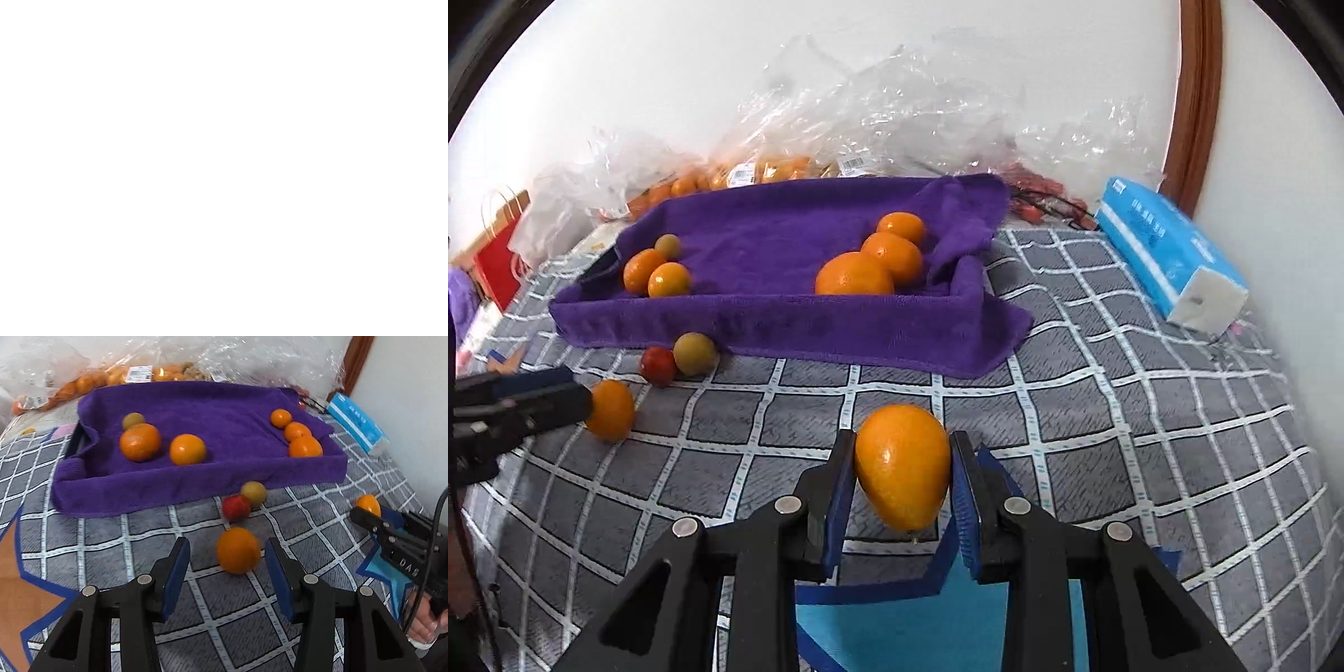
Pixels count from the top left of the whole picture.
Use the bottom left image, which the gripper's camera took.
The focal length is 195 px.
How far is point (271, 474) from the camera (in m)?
0.18
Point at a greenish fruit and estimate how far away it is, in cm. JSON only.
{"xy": [254, 494], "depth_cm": 17.3}
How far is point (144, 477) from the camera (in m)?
0.13
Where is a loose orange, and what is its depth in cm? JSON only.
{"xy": [238, 550], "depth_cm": 12.4}
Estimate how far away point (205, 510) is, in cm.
16.9
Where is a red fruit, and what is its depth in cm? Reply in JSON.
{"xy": [236, 507], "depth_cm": 15.8}
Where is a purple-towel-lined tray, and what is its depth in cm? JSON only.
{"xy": [198, 482], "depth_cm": 15.6}
